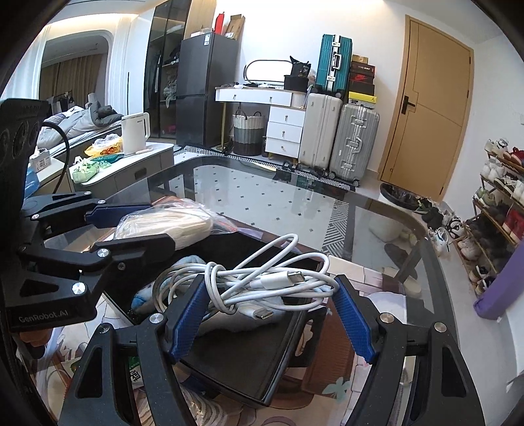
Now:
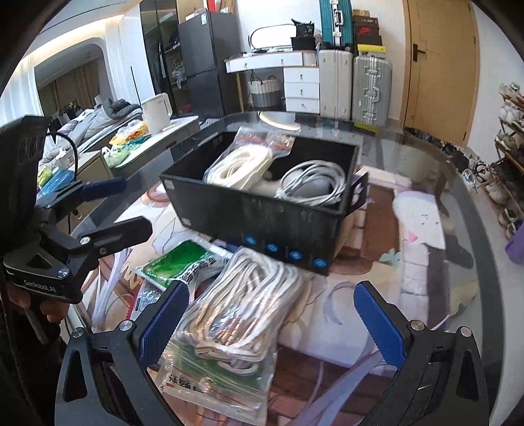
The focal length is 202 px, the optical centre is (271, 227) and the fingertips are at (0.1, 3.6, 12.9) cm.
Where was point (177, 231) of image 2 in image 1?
[109, 317]
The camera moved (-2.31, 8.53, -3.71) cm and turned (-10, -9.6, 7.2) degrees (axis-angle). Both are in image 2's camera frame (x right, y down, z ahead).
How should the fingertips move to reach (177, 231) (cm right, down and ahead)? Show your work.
Same point in image 1: (109, 317)
Lens distortion: too large to triangulate
Depth ≈ 23.5 cm
Right of the camera ≈ -11.9 cm
Down from the camera ≈ 0.6 cm
From the fingertips = (right, down, depth) - fingertips = (-11.9, 0.6, 23.5) - (0.1, 3.6, 12.9) = (-12.0, -3.0, 10.6) cm
Between the fingers? no
